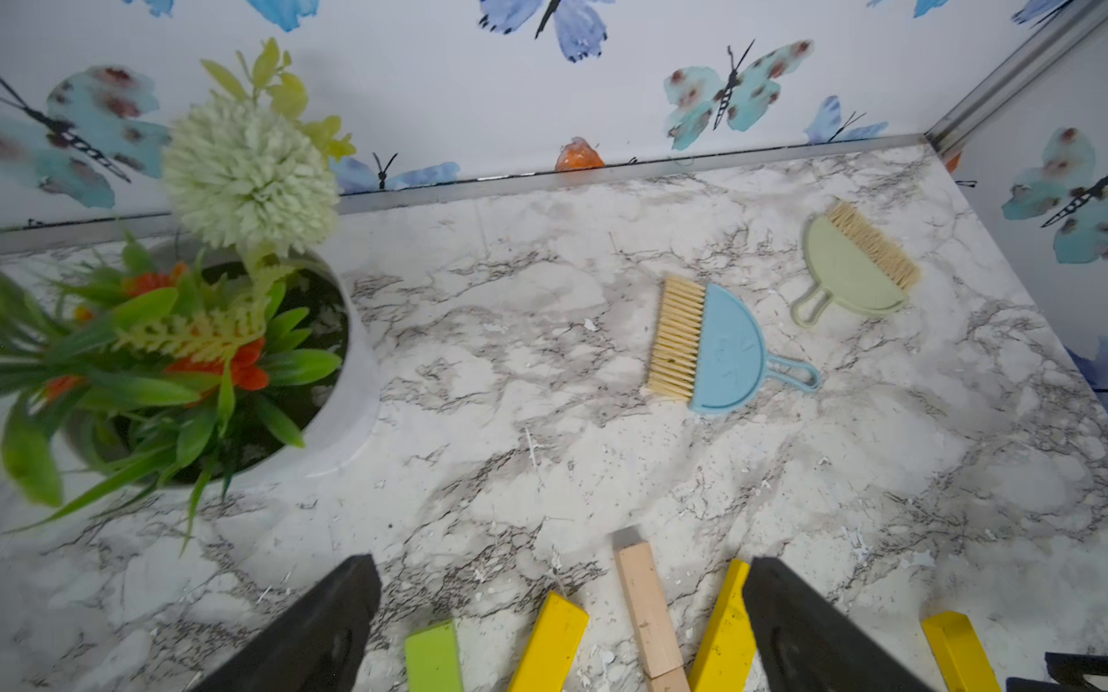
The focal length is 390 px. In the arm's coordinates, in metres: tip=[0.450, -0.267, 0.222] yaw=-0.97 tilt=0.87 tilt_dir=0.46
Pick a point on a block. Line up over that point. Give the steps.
Block: at (563, 621)
Going straight down, the gripper lands at: (513, 539)
Gap right in the picture ≈ 0.035 m
Gap up in the picture ≈ -0.047 m
Picture right, in the arm's axes = (cos(yaw), sin(yaw)) = (cos(-0.97), sin(-0.97)) = (0.565, -0.825)
Picture up, in the arm's axes = (-sin(yaw), cos(yaw)) = (0.825, 0.565)
Move = gap right × picture right + gap up × picture up = 0.035 × (0.565, -0.825) + (-0.047) × (0.825, 0.565) = (-0.019, -0.055) m
Goal = tip + move = (0.450, -0.267) + (-0.019, -0.055) = (0.431, -0.322) m
Distance to move = √((-0.019)² + (-0.055)²) = 0.058 m
Lined up before moving (within 0.02 m)? 0.058 ≥ 0.02, so no
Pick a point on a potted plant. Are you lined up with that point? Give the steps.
Potted plant: at (144, 392)
Going straight down, the gripper lands at: (513, 539)
Gap right in the picture ≈ -0.129 m
Gap up in the picture ≈ 0.047 m
Picture right, in the arm's axes = (cos(yaw), sin(yaw)) = (cos(-0.97), sin(-0.97)) = (0.565, -0.825)
Picture up, in the arm's axes = (-sin(yaw), cos(yaw)) = (0.825, 0.565)
Move = gap right × picture right + gap up × picture up = -0.129 × (0.565, -0.825) + 0.047 × (0.825, 0.565) = (-0.034, 0.133) m
Goal = tip + move = (0.450, -0.267) + (-0.034, 0.133) = (0.416, -0.134) m
Distance to move = √((-0.034)² + 0.133²) = 0.137 m
Lined up (within 0.02 m)? 0.137 ≥ 0.02, so no
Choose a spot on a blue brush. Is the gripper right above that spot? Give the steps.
Blue brush: at (710, 358)
Going straight down, the gripper lands at: (513, 539)
Gap right in the picture ≈ 0.173 m
Gap up in the picture ≈ 0.139 m
Picture right, in the arm's axes = (cos(yaw), sin(yaw)) = (cos(-0.97), sin(-0.97)) = (0.565, -0.825)
Picture up, in the arm's axes = (-sin(yaw), cos(yaw)) = (0.825, 0.565)
Move = gap right × picture right + gap up × picture up = 0.173 × (0.565, -0.825) + 0.139 × (0.825, 0.565) = (0.212, -0.064) m
Goal = tip + move = (0.450, -0.267) + (0.212, -0.064) = (0.662, -0.331) m
Distance to move = √(0.212² + (-0.064)²) = 0.221 m
Lined up (within 0.02 m)? 0.221 ≥ 0.02, so no
